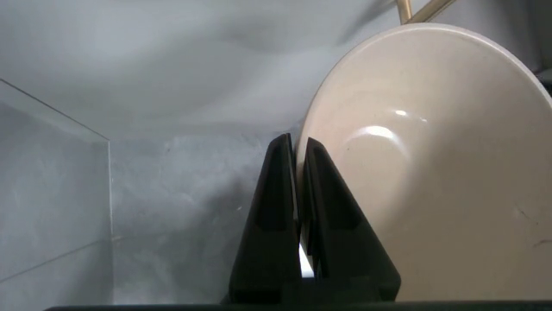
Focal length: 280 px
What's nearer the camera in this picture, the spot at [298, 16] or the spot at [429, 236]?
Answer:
The spot at [429, 236]
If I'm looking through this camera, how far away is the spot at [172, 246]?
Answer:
0.703 meters
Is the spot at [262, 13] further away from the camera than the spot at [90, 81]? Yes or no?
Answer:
No
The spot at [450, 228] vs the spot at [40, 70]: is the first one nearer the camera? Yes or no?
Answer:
Yes
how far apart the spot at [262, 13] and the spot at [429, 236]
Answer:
0.202 meters
